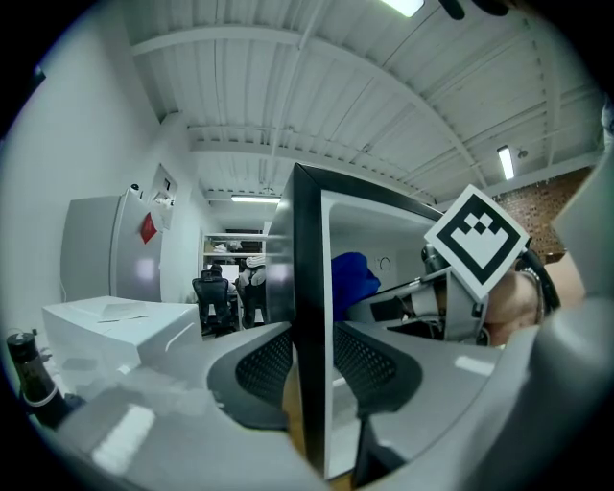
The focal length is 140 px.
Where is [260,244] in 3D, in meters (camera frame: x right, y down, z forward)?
(-1.329, -0.154, 3.575)

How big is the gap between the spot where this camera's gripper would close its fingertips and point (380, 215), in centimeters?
11.4

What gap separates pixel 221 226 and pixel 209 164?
6.706 ft

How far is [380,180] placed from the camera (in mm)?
2571

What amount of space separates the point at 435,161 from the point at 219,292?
13.856 feet

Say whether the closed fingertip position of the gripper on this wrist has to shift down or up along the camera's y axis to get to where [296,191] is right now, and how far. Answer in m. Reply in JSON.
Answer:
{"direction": "up", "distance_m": 0.102}

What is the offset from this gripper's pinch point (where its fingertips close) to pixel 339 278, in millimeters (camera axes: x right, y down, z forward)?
(21, -22, 45)

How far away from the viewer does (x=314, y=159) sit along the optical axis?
210.2cm

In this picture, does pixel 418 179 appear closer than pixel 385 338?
No

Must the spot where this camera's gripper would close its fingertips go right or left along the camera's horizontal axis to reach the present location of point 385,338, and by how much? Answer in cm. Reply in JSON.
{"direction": "right", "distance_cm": 3.1}

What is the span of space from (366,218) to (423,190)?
13.498 feet

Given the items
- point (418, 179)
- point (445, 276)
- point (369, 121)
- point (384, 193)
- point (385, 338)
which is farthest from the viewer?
point (418, 179)

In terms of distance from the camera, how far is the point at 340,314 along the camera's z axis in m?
0.153

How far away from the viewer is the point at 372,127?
151.7 cm

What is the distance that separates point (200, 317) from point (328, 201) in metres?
2.507

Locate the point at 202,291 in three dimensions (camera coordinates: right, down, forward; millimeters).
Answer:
(-1552, 582, 1726)

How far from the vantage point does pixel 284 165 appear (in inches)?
93.37

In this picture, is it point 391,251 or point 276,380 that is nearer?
point 276,380

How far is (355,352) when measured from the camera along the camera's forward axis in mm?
75

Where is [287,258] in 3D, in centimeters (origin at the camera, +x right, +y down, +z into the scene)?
(-2.0, 0.7, 11.2)

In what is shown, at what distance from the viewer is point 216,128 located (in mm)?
1388

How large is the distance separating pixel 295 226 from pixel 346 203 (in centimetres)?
4.9

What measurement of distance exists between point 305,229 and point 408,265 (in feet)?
1.339

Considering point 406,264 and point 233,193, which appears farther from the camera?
point 233,193

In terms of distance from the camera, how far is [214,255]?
110.51 inches

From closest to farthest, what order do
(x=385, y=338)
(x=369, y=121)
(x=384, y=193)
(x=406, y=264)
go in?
1. (x=385, y=338)
2. (x=384, y=193)
3. (x=406, y=264)
4. (x=369, y=121)

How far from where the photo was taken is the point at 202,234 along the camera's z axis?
2.721 meters
